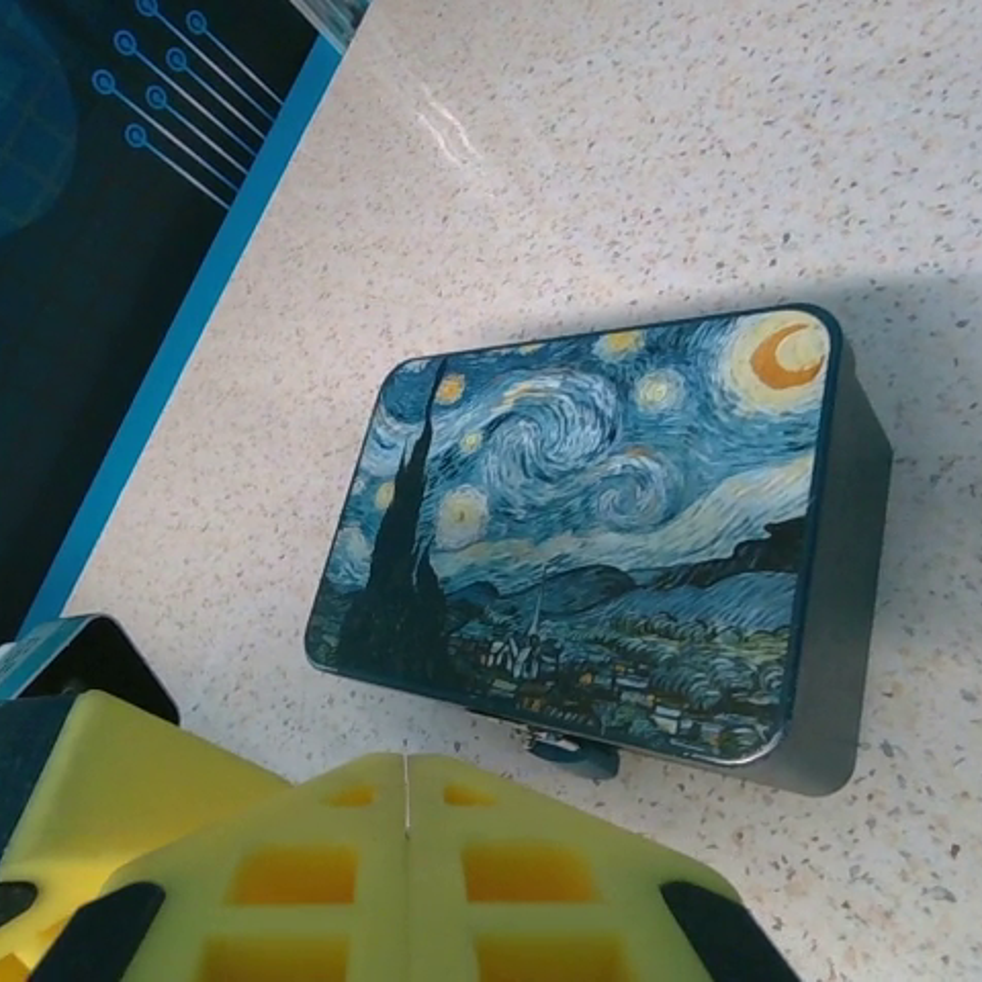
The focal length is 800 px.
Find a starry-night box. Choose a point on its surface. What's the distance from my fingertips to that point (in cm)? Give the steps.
Where the fingertips would meet: pixel (409, 796), depth ≈ 9.3 cm
Starry-night box: pixel (600, 553), depth ≈ 23.5 cm
Ahead = object depth − fingertip depth = 23.5 − 9.3 = 14.2 cm
Right of the fingertips ≈ 5.8 cm
Down from the fingertips ≈ -1.9 cm
Distance = √(ahead² + right² + down²) = √(14.2² + 5.8² + (-1.9)²) = 15.5 cm
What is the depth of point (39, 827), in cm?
9.7
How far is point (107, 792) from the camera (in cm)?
10.5
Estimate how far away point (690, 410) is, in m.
0.233
